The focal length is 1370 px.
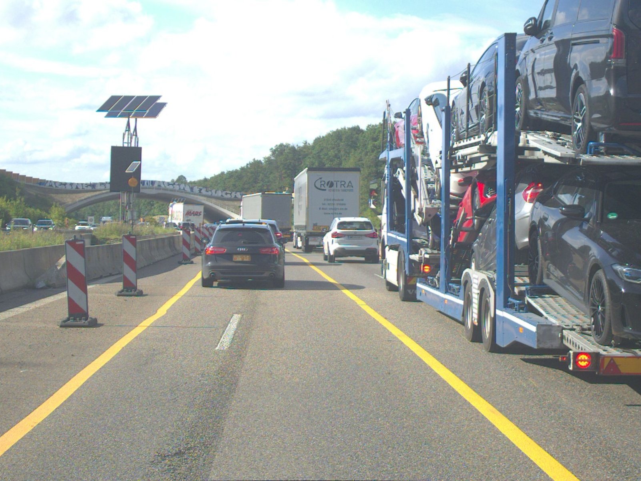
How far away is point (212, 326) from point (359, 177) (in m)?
45.9

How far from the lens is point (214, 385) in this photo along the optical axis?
12531 millimetres

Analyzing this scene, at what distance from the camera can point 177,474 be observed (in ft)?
27.1

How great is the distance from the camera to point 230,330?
18.7 m

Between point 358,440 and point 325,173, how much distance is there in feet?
182

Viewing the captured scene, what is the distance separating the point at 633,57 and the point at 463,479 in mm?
4631

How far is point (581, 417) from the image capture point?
35.0 ft

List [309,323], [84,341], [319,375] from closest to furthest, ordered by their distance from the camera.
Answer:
[319,375] < [84,341] < [309,323]

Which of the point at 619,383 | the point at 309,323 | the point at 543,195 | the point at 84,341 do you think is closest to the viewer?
the point at 619,383

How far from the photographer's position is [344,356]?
50.2ft

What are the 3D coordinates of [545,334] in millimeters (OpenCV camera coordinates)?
(2119, 885, 13001)

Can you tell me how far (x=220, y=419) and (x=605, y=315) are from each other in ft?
12.6

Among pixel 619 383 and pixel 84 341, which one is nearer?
pixel 619 383

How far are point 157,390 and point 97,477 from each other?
4025 mm

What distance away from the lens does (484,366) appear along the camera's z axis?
572 inches

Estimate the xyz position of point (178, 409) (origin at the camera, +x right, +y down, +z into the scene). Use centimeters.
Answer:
(-115, 135, 1106)

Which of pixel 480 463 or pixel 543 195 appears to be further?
pixel 543 195

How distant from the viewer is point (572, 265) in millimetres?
13449

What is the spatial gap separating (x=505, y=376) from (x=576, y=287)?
44.3 inches

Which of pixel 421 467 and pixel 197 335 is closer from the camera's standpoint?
pixel 421 467

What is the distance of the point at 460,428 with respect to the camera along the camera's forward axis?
10.2 meters

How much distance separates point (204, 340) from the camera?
57.2 feet

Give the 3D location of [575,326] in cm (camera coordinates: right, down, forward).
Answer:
(238, 79, 1289)
